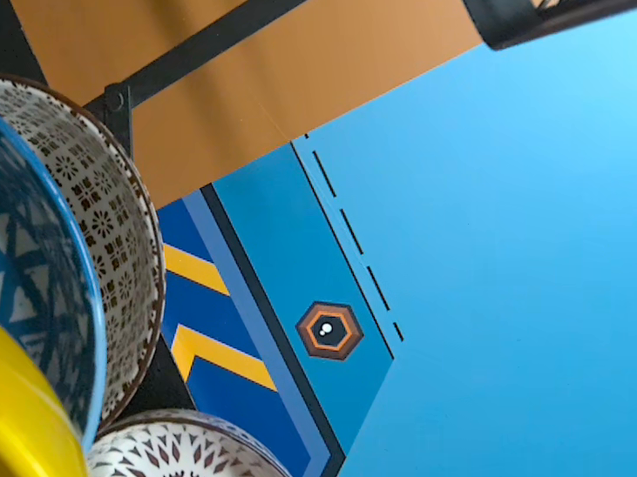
(1) Which is nearer to us in this shot, the spot at pixel (132,332) or the spot at pixel (613,63)?
a) the spot at pixel (613,63)
b) the spot at pixel (132,332)
Solution: b) the spot at pixel (132,332)
(2) Compared with the spot at pixel (151,235), is the spot at pixel (629,184) farther from the camera?
a) No
b) Yes
Solution: b) Yes
(3) how far away is the spot at pixel (370,439) from the camera in this shot
a) 23.8 centimetres
b) 50.6 centimetres
Solution: b) 50.6 centimetres
(4) Find the distance between the spot at pixel (367,262) and the camera.
a) 96.2 centimetres
b) 46.5 centimetres
Solution: b) 46.5 centimetres
